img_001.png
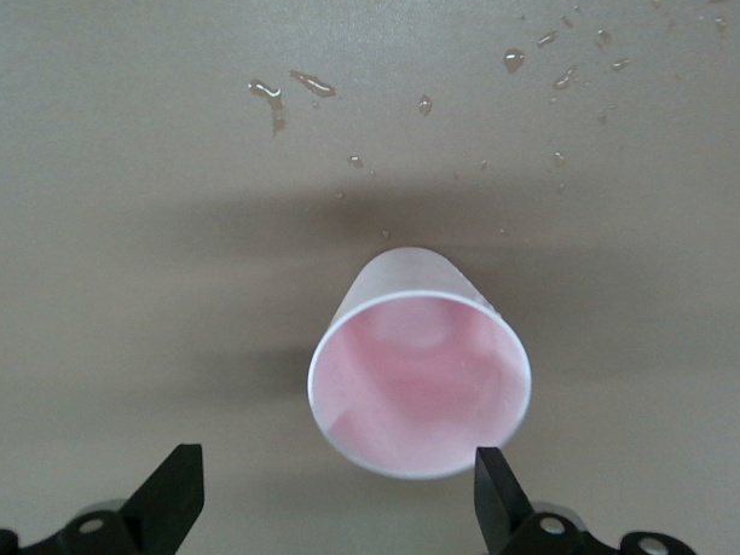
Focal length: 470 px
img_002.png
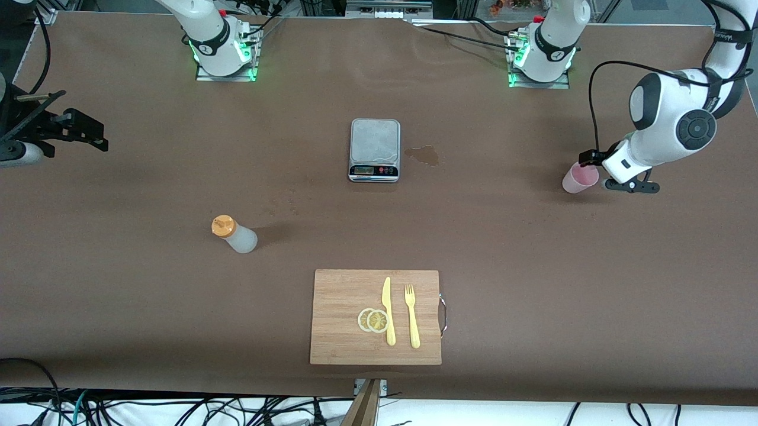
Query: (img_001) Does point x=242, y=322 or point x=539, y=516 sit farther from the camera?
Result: Point x=242, y=322
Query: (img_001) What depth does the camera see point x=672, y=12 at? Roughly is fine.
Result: 19 cm
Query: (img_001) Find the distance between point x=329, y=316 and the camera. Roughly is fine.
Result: 24 cm
